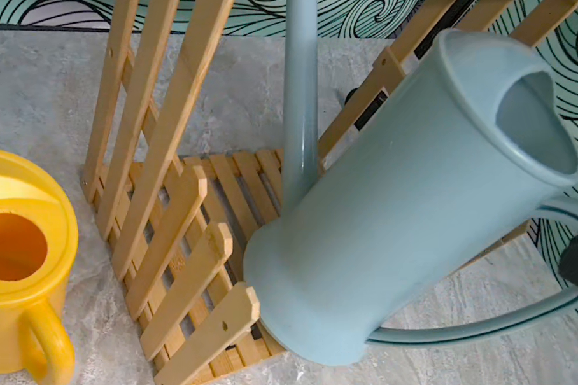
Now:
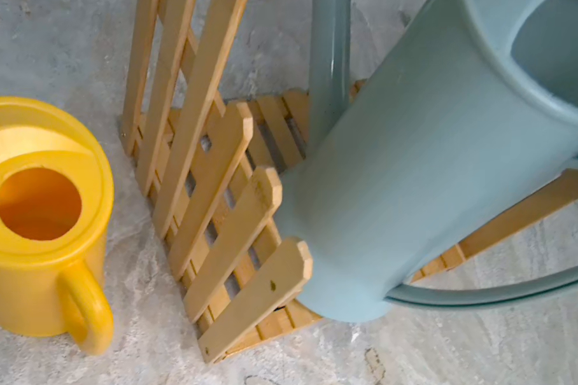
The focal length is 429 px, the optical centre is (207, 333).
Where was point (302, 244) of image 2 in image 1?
[250, 289]
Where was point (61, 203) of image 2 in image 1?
[27, 246]
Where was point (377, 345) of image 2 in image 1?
[320, 383]
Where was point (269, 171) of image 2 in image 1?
[221, 225]
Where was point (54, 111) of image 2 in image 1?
[23, 162]
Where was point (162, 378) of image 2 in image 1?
out of view
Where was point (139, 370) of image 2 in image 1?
out of view
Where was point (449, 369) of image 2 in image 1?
out of view
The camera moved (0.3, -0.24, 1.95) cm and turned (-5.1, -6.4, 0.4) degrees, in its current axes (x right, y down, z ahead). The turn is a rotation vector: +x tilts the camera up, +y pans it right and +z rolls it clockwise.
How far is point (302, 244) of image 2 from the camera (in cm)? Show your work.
Match in image 1: (250, 289)
Lens distortion: small
Corrected for the turn = (250, 289) rotated by (5.1, 6.4, -0.4) degrees = (300, 248)
Shift in y = 248 - 244 = 4 px, too small to triangulate
Depth ≈ 19.4 cm
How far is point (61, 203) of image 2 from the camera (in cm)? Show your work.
Match in image 1: (27, 246)
Lens distortion: small, but non-square pixels can throw off triangulation
Depth ≈ 24.6 cm
